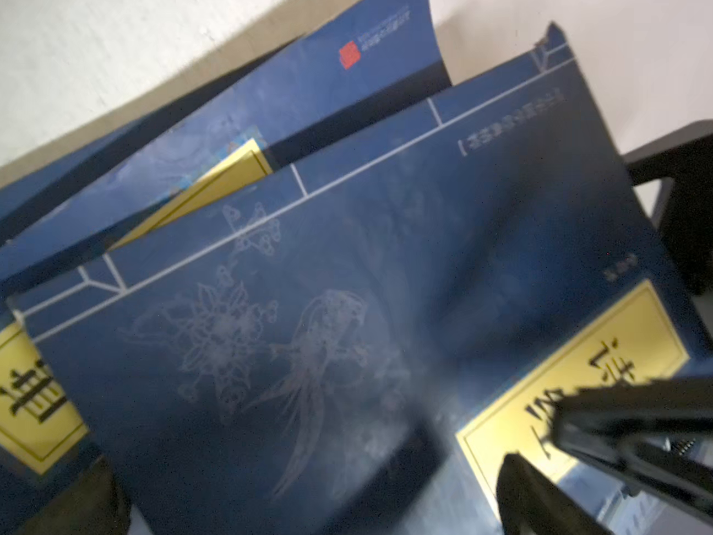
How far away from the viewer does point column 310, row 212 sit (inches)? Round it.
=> 4 in
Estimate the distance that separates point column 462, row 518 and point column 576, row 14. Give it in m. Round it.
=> 0.24 m
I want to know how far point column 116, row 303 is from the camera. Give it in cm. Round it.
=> 9 cm
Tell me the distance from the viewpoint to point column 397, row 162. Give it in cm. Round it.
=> 12 cm
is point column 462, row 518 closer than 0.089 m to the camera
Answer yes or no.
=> No
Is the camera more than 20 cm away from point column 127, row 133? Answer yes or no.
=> No
